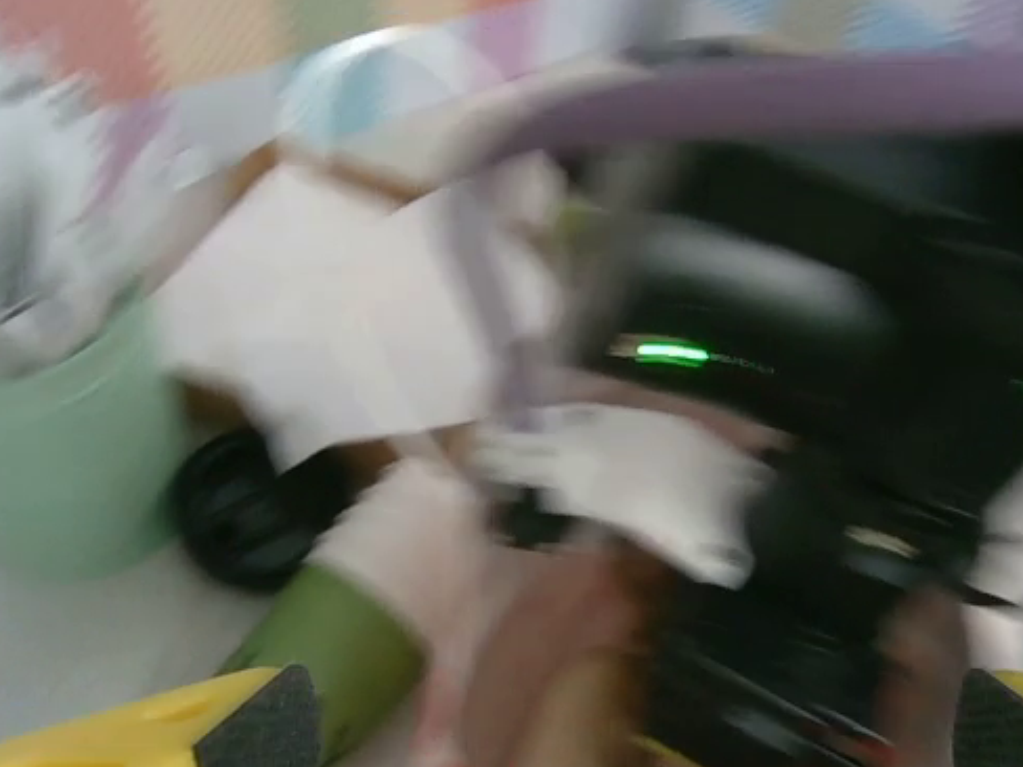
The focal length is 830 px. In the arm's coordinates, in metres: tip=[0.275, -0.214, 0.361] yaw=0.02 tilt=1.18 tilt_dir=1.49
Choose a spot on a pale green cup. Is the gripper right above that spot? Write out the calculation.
Pale green cup: pixel (78, 441)
Where the gripper would land: below the image
Gap right in the image ≈ -0.188 m
Gap up in the image ≈ 0.183 m
Image right, in the arm's axes = (cos(yaw), sin(yaw)) = (cos(0.02), sin(0.02)) = (1.000, 0.020)
Image up, in the arm's axes = (-sin(yaw), cos(yaw)) = (-0.020, 1.000)
Move = gap right × image right + gap up × image up = -0.188 × (1.000, 0.020) + 0.183 × (-0.020, 1.000) = (-0.192, 0.179) m
Target = tip + move = (0.275, -0.214) + (-0.192, 0.179) = (0.083, -0.035) m
Length of the move = √((-0.192)² + 0.179²) = 0.262 m
Lined up (within 0.02 m)? 0.262 ≥ 0.02, so no
